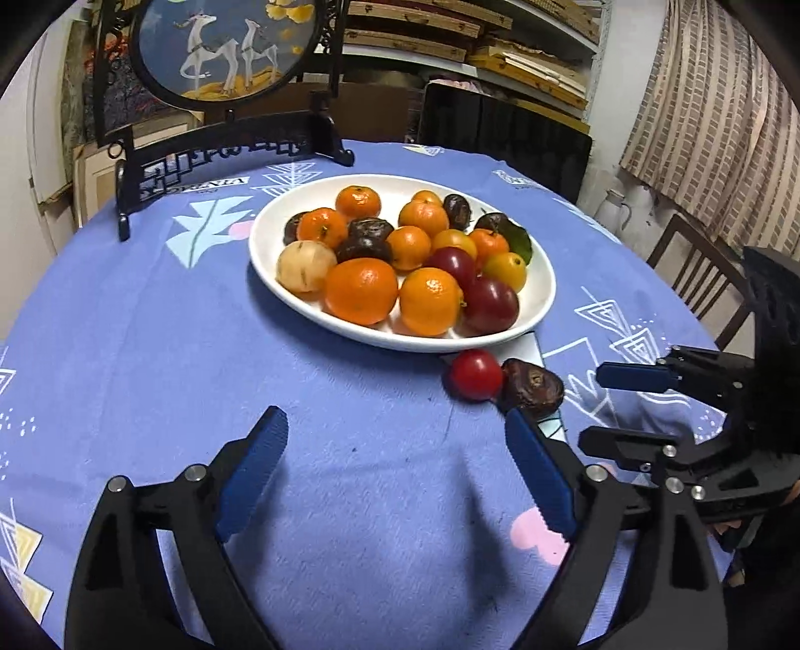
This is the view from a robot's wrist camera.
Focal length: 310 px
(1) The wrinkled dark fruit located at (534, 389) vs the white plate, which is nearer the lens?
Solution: The wrinkled dark fruit.
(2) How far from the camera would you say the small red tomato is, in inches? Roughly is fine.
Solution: 6 inches.
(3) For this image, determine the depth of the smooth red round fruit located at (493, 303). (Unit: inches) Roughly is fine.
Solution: 7 inches.
